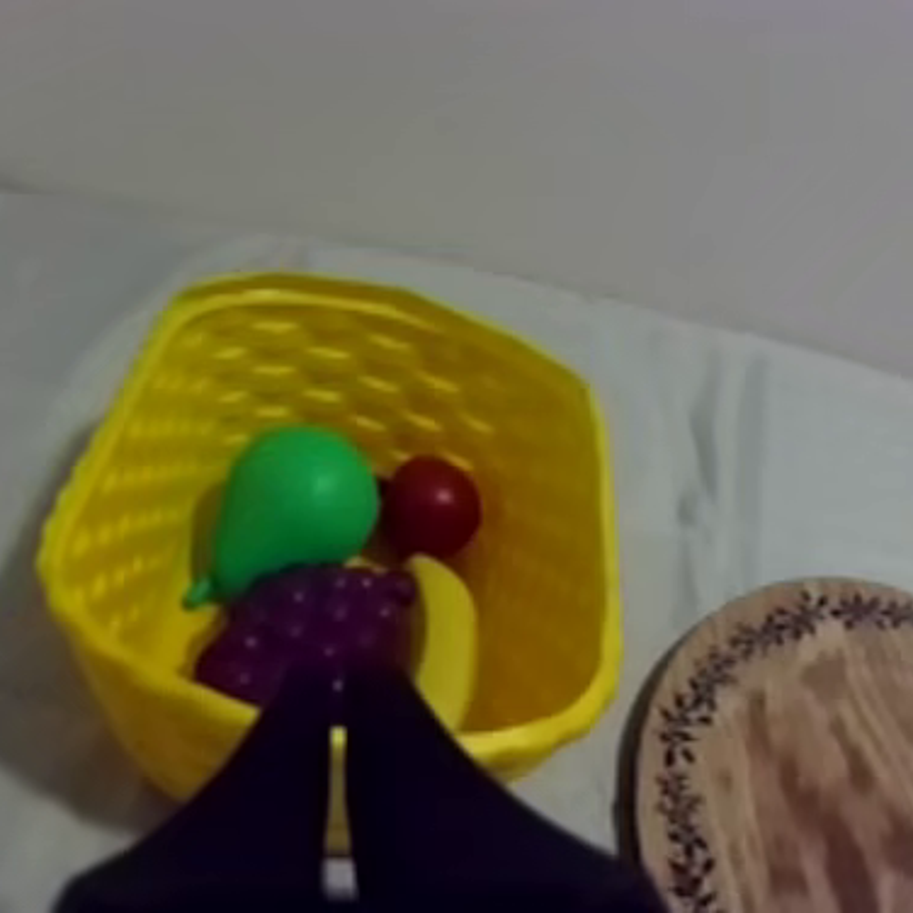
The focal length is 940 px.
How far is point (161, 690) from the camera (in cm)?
24.5
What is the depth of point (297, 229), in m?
0.686
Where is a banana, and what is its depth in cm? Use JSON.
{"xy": [445, 639], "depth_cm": 37.0}
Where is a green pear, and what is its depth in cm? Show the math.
Location: (290, 503)
Opposite edges: (208, 530), (371, 472)
Apparent size = √((371 - 208)² + (530 - 472)²) = 173 px
Physical size ≈ 7.5 cm
Depth = focal length × physical size / apparent size = 940 × 7.5 / 173 = 40.8 cm
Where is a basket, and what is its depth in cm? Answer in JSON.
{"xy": [134, 486], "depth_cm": 36.0}
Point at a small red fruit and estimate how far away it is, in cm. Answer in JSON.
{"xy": [431, 503], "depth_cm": 42.5}
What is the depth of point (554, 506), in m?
0.382
